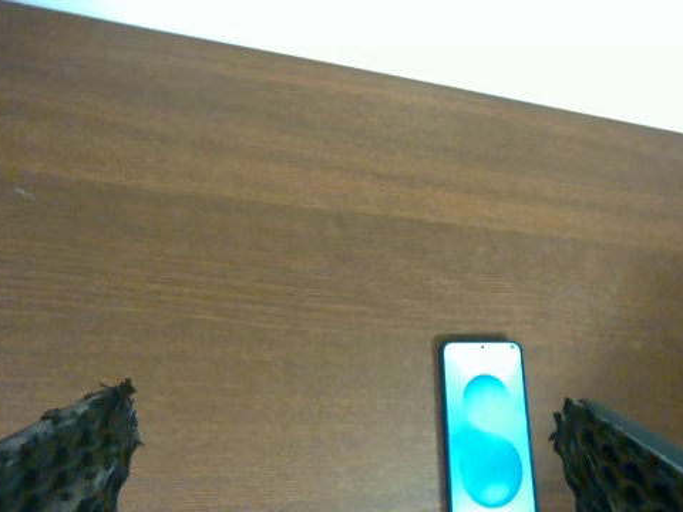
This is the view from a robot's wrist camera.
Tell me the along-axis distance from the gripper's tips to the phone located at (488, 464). 189 mm.
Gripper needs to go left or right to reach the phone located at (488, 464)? Right.
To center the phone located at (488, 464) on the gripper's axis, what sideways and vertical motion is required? Right: 108 mm, down: 242 mm.
